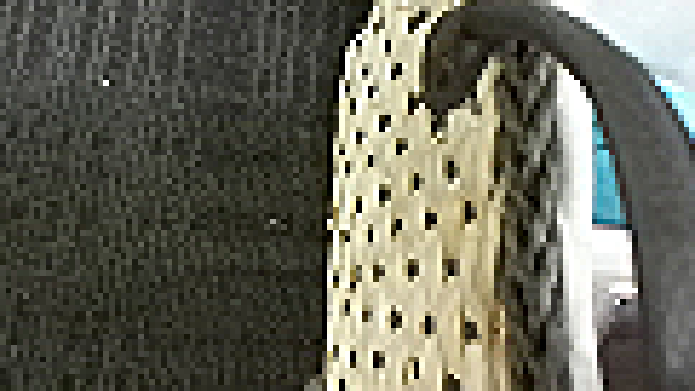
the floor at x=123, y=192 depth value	253 mm
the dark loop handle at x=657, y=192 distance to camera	90 mm
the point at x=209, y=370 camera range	250 mm
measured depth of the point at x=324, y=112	288 mm
